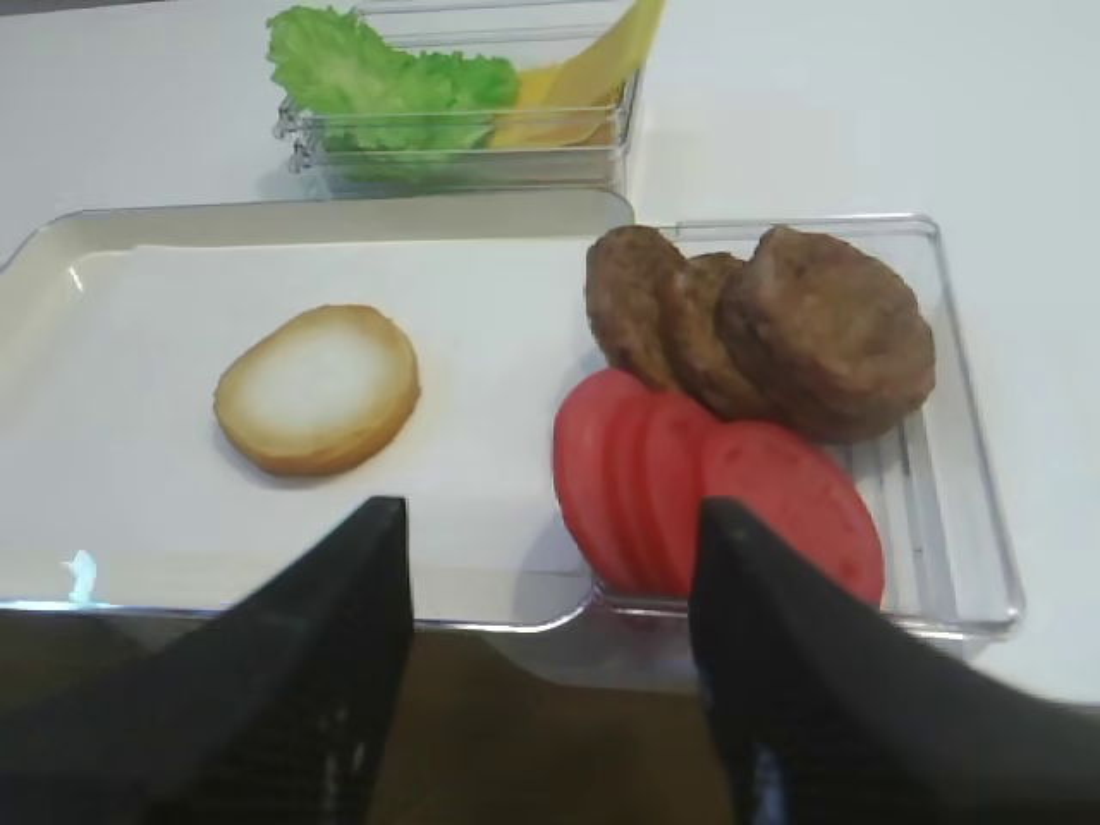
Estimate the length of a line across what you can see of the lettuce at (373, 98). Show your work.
Physical size ≈ 12.2 cm
Edges: (275, 67), (488, 135)
Apparent size = √((488 - 275)² + (135 - 67)²) = 224 px
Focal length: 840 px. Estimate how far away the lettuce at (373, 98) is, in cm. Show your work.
Depth = focal length × physical size / apparent size = 840 × 12.2 / 224 = 45.8 cm
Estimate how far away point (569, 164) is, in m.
0.46
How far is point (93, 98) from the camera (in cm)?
65.6
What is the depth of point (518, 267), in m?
0.46
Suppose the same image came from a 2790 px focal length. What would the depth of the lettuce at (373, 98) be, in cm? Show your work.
Depth = focal length × physical size / apparent size = 2790 × 12.2 / 224 = 152.0 cm
